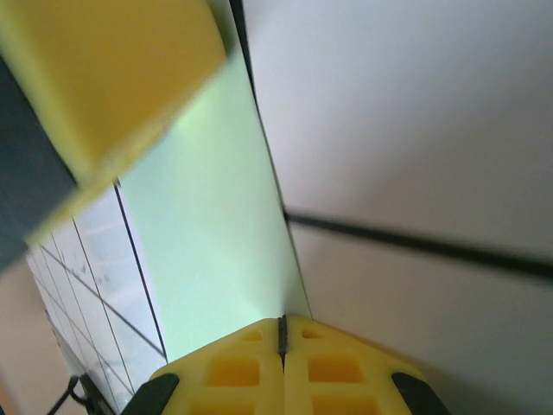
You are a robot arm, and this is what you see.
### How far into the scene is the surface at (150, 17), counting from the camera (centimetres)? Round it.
6 cm

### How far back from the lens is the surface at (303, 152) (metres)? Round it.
0.07 m

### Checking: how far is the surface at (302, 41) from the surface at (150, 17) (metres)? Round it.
0.03 m

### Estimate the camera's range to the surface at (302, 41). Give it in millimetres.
63 mm

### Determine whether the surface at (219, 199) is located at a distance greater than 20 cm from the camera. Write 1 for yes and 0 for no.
0

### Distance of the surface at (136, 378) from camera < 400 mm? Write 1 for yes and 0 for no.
1

